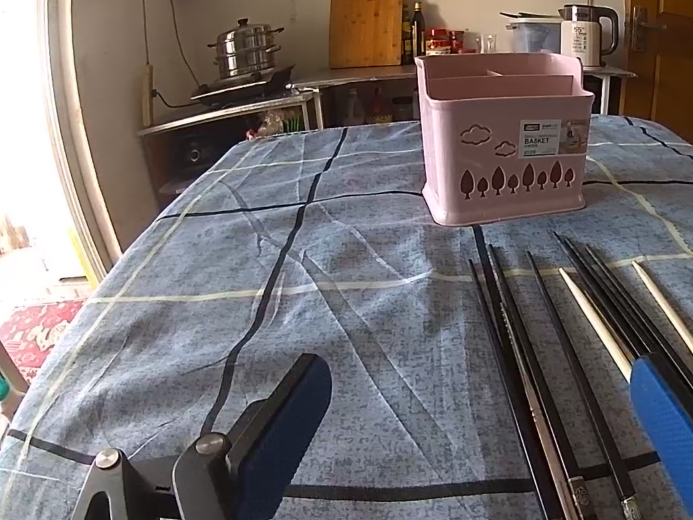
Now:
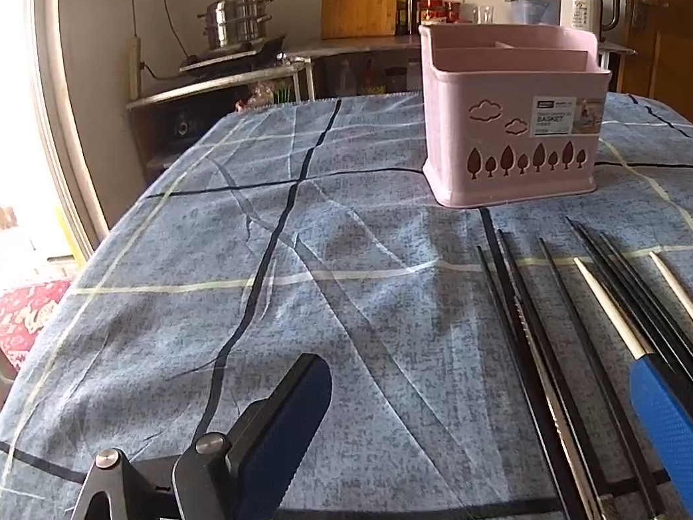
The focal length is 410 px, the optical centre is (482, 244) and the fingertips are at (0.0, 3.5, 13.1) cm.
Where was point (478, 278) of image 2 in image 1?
[468, 287]
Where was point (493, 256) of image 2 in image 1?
[483, 268]
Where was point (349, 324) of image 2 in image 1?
[349, 327]
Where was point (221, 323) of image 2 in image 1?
[233, 328]
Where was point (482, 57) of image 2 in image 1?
[473, 85]
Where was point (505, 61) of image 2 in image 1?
[494, 88]
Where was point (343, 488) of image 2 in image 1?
[336, 466]
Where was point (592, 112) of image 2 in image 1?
[577, 133]
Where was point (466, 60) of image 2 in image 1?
[458, 89]
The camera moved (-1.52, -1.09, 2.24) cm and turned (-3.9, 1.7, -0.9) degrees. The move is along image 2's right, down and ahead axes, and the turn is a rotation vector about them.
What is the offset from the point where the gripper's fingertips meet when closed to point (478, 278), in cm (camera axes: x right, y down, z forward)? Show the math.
Match in image 1: (468, 287)
Lens distortion: small
Corrected for the turn = (468, 287) rotated by (3.9, -1.7, 0.9) degrees = (455, 259)
Shift in x = 455 - 478 = -23 px
Pixels from centre = 455 - 482 = -27 px
Depth = (focal length * move right - pixels from centre * move ahead) / shift = (410 * (-1.52) - (-27) * 2.24) / (-23) = (-623.2 - (-60.48)) / (-23) = -562.72 / (-23) = 24.5 cm
Right of the camera = (x - centre x) * depth / focal length = (478 - 482) * 24.5 / 410 = -0.2 cm
Down from the camera = (y - centre y) * depth / focal length = (278 - 244) * 24.5 / 410 = 2.0 cm
From the fingertips = (right, down, depth) - fingertips = (-0.2, 2.0, 24.5) - (0.0, 3.5, 13.1) = (-0.2, -1.5, 11.4) cm
If I closed now, would that point be between the fingertips? no
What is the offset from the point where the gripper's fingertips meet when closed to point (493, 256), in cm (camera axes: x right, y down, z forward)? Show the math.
Match in image 1: (483, 268)
Lens distortion: small
Corrected for the turn = (483, 268) rotated by (3.9, -1.7, 0.9) degrees = (471, 240)
Shift in x = 471 - 493 = -22 px
Pixels from centre = 471 - 482 = -11 px
Depth = (focal length * move right - pixels from centre * move ahead) / shift = (410 * (-1.52) - (-11) * 2.24) / (-22) = (-623.2 - (-24.64)) / (-22) = -598.56 / (-22) = 27.2 cm
Right of the camera = (x - centre x) * depth / focal length = (493 - 482) * 27.2 / 410 = 0.7 cm
Down from the camera = (y - centre y) * depth / focal length = (256 - 244) * 27.2 / 410 = 0.8 cm
From the fingertips = (right, down, depth) - fingertips = (0.7, 0.8, 27.2) - (0.0, 3.5, 13.1) = (0.7, -2.7, 14.1) cm
If I closed now, would that point be between the fingertips? no
